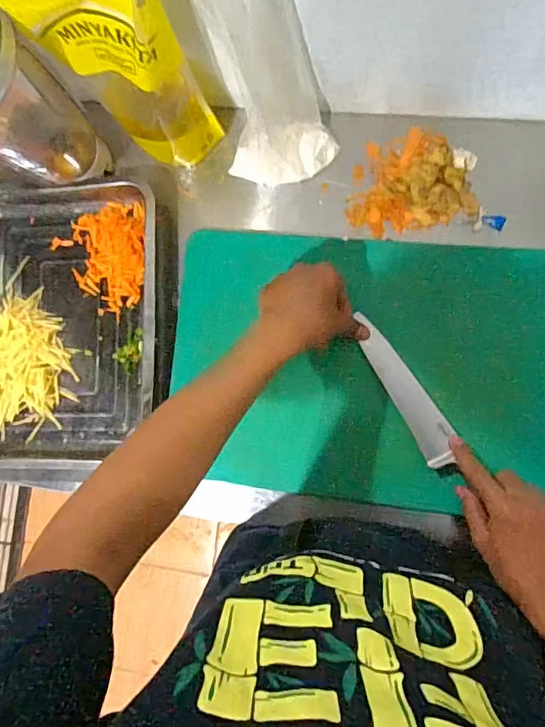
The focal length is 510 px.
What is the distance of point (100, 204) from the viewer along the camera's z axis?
64.8 centimetres

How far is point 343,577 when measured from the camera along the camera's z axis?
377 millimetres

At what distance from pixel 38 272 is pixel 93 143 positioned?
17.6cm

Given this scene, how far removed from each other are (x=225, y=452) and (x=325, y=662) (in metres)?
0.304

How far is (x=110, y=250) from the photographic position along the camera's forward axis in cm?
62.8

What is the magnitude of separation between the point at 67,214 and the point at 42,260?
0.066 m

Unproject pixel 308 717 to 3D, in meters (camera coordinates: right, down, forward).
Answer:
(0.018, 0.172, 0.246)

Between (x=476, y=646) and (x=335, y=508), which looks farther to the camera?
(x=335, y=508)

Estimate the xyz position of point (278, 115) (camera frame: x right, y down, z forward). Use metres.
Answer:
(0.007, -0.266, 0.548)

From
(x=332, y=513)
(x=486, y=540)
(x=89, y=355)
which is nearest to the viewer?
(x=486, y=540)

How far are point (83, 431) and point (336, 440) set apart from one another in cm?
30.9

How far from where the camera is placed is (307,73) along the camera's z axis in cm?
52.5

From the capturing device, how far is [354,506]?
559 millimetres

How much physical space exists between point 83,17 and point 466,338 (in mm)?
479

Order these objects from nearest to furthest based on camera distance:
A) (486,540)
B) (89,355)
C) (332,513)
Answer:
(486,540) < (332,513) < (89,355)

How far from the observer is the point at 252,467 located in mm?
577

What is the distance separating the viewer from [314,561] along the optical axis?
385 mm

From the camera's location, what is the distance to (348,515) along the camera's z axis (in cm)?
55.5

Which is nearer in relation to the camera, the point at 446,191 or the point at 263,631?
the point at 263,631

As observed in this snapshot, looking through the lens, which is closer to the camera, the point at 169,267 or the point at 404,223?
the point at 404,223

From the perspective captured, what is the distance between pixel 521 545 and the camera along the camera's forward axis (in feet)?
1.501

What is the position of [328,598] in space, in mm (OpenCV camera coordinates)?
(38, 160, 345)

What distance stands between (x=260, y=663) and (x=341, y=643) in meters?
0.050
